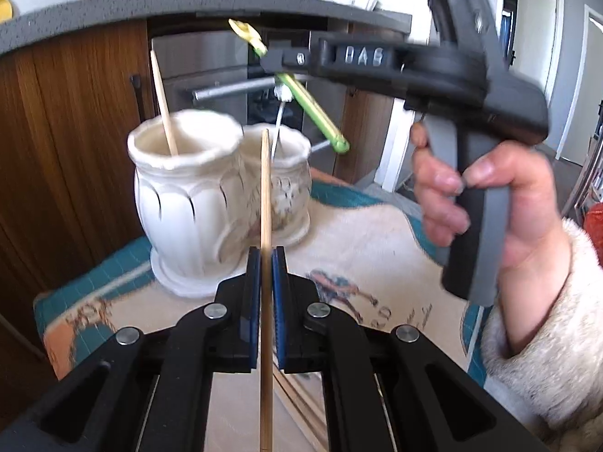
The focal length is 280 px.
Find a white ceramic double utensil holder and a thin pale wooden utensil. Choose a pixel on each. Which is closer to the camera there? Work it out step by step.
White ceramic double utensil holder: at (192, 195), depth: about 18.2 cm
Thin pale wooden utensil: at (171, 143), depth: about 21.8 cm
Compare the depths: 18.2 < 21.8
Answer: white ceramic double utensil holder
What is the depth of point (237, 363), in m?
0.065
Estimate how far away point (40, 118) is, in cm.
30.9
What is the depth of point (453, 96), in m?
0.092
